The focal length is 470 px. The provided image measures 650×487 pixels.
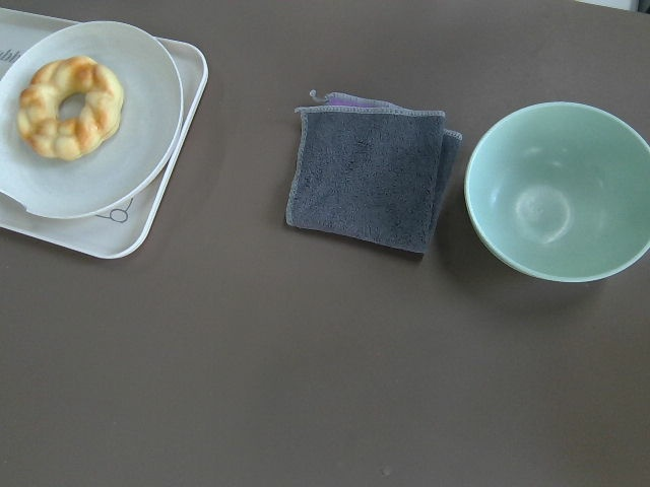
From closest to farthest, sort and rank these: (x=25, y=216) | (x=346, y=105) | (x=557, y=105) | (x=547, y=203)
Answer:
(x=557, y=105)
(x=547, y=203)
(x=346, y=105)
(x=25, y=216)

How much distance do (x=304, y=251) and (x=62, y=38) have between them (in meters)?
0.324

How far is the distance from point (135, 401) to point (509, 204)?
346mm

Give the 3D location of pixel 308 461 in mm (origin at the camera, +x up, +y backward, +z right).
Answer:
(-169, -362, -14)

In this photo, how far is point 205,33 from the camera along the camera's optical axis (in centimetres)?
46.9

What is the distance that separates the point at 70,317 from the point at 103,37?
0.272 metres

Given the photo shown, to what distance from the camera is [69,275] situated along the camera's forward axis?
0.426 metres

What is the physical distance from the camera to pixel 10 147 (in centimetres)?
45.5

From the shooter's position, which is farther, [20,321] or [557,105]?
[20,321]

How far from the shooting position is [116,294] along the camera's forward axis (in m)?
0.416

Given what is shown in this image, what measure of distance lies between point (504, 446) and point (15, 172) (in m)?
0.490

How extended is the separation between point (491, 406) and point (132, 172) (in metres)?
0.367

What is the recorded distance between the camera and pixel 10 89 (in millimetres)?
459

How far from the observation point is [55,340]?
413 mm

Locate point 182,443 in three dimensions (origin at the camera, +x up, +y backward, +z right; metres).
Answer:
(-0.163, -0.377, -0.116)

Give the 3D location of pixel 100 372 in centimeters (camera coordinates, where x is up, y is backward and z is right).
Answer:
(-11.2, -40.1, -19.3)

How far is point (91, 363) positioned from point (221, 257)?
0.143 metres

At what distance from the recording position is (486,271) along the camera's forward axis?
378mm

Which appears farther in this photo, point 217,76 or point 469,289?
point 217,76

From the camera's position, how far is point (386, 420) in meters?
0.361

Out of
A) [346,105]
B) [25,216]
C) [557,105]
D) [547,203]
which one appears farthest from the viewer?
[25,216]

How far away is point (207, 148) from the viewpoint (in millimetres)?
438

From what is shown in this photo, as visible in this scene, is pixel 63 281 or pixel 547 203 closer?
pixel 547 203
